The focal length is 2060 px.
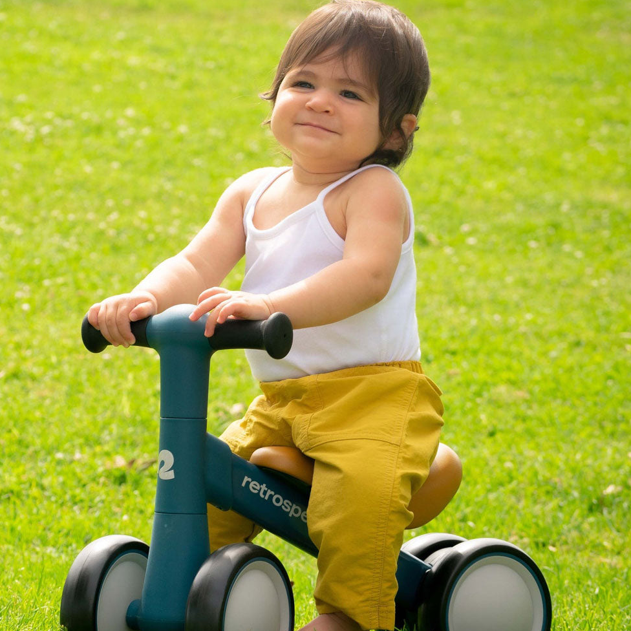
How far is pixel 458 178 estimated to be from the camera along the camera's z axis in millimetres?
22150

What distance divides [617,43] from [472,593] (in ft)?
103

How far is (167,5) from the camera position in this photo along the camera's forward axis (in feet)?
116

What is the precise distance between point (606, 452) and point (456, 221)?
9.02m

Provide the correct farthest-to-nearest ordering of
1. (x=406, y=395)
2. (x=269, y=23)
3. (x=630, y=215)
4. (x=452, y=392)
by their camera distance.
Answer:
(x=269, y=23) > (x=630, y=215) > (x=452, y=392) > (x=406, y=395)

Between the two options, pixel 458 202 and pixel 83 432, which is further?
pixel 458 202

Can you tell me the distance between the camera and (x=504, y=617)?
5.91 meters

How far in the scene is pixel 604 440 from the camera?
36.3ft

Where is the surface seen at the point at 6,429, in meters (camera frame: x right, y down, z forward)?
(-1.49, 0.55, 9.95)

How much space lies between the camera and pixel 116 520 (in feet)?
27.6

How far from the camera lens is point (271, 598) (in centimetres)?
528

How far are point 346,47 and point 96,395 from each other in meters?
5.70

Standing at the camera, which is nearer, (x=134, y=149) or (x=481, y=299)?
(x=481, y=299)

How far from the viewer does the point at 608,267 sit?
17726 mm

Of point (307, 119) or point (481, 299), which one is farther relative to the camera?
point (481, 299)

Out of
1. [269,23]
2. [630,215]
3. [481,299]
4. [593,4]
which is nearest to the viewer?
[481,299]

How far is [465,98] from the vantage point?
93.9 feet

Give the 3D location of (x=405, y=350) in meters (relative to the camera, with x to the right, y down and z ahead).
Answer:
(0.25, 0.10, 5.81)

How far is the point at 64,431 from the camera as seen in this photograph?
32.8ft

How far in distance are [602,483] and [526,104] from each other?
18907 mm

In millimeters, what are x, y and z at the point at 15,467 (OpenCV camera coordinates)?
(-1347, 680, 9227)

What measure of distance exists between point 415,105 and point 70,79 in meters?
20.2

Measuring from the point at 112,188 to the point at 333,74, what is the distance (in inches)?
537
